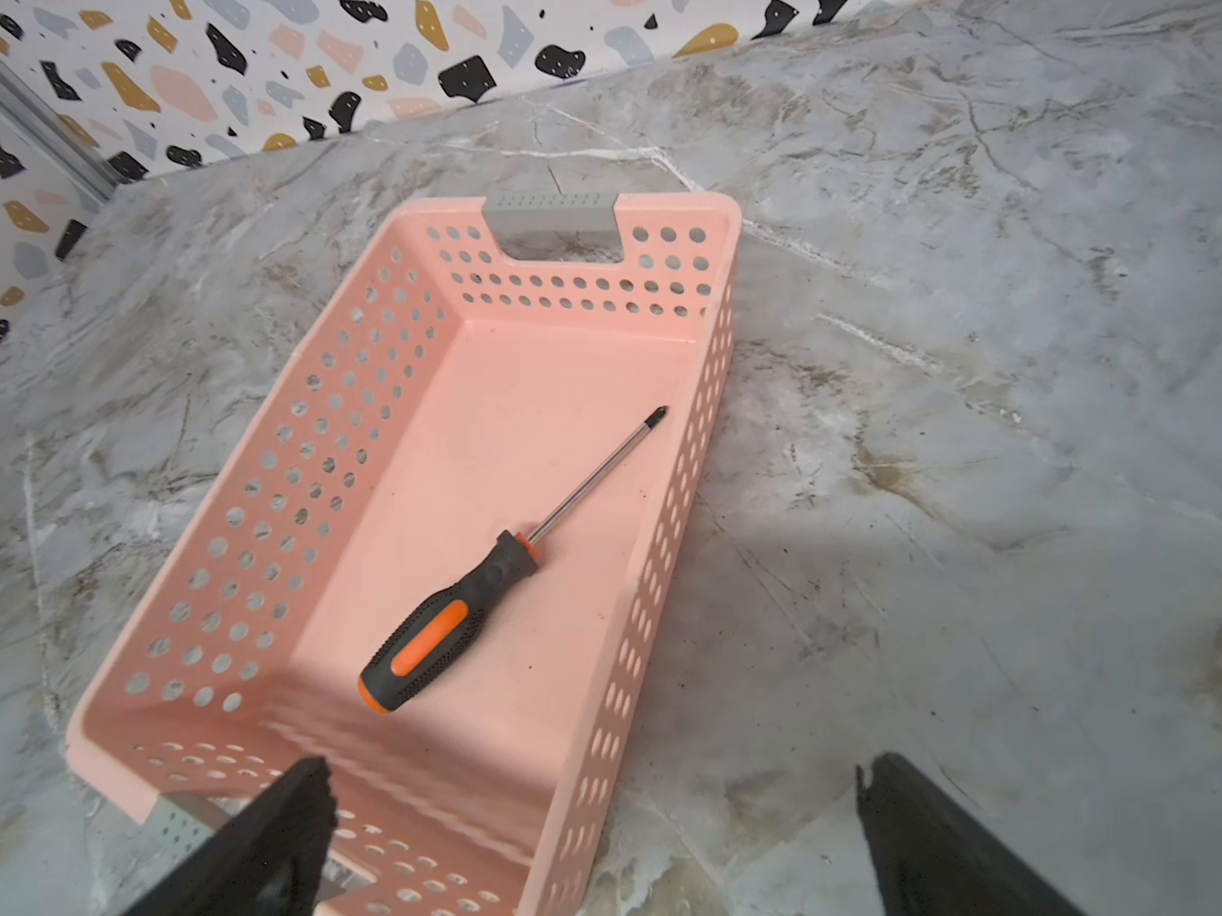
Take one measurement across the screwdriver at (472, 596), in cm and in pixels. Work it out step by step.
Physical size ≈ 19.5 cm
Edge pixels: (367, 702), (663, 406)
Size in the image = √((663 − 367)² + (702 − 406)²) = 419 px
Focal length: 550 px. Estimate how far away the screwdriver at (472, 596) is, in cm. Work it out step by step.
Distance from the camera = focal length × physical size / size in the image = 550 × 19.5 / 419 = 25.6 cm
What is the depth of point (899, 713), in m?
0.211
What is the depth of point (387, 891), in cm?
18.0
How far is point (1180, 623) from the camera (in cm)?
19.9
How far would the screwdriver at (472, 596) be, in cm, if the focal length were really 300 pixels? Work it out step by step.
Distance from the camera = focal length × physical size / size in the image = 300 × 19.5 / 419 = 14.0 cm
